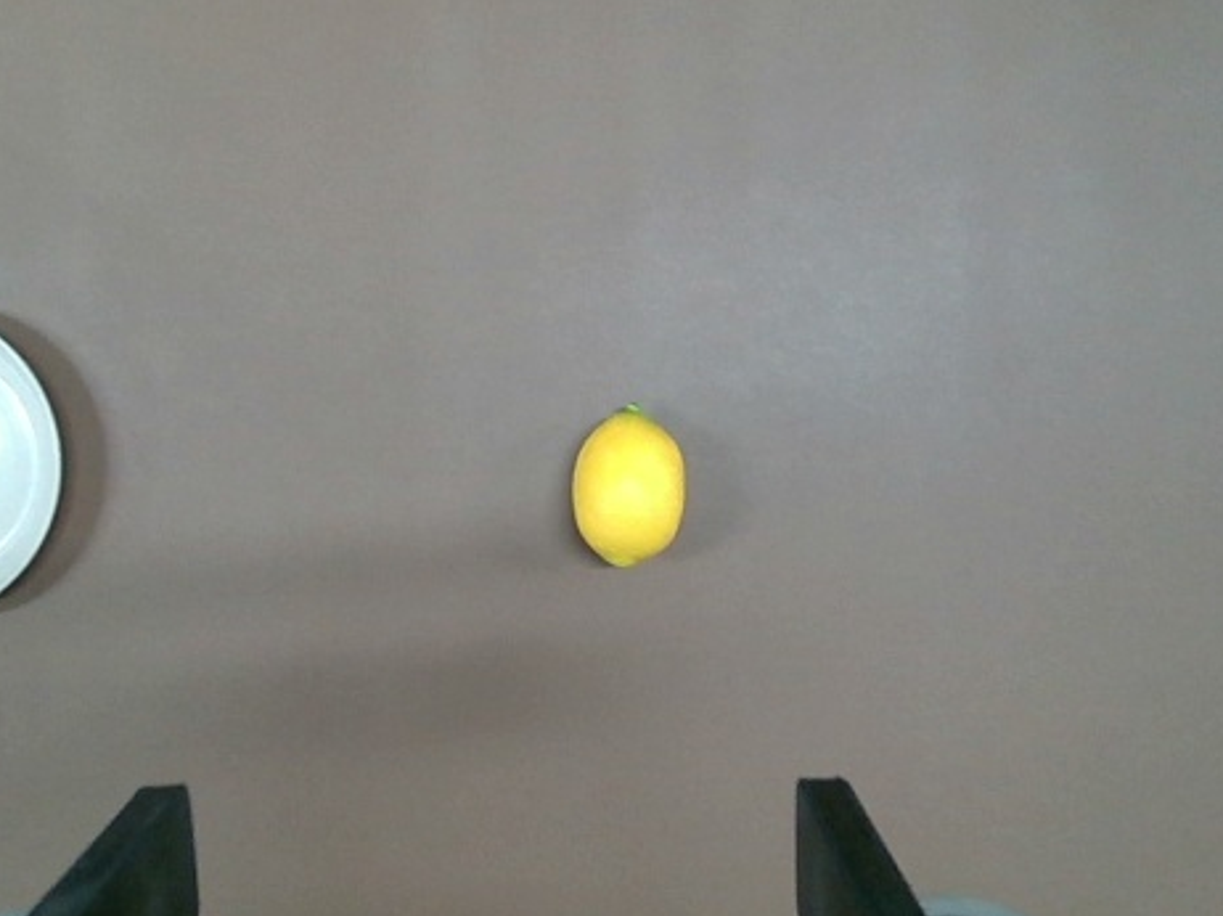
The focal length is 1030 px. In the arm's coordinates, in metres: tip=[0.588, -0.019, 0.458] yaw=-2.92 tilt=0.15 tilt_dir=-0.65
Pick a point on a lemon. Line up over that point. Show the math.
Lemon: pixel (631, 483)
Where the gripper would land: (610, 527)
Gap right in the image ≈ 0.013 m
Gap up in the image ≈ 0.025 m
Image right, in the arm's axes = (cos(yaw), sin(yaw)) = (cos(-2.92), sin(-2.92)) = (-0.976, -0.220)
Image up, in the arm's axes = (-sin(yaw), cos(yaw)) = (0.220, -0.976)
Move = gap right × image right + gap up × image up = 0.013 × (-0.976, -0.220) + 0.025 × (0.220, -0.976) = (-0.007, -0.027) m
Goal = tip + move = (0.588, -0.019) + (-0.007, -0.027) = (0.581, -0.046) m
Length of the move = √((-0.007)² + (-0.027)²) = 0.028 m
Lined up already (within 0.02 m)? 0.028 ≥ 0.02, so no
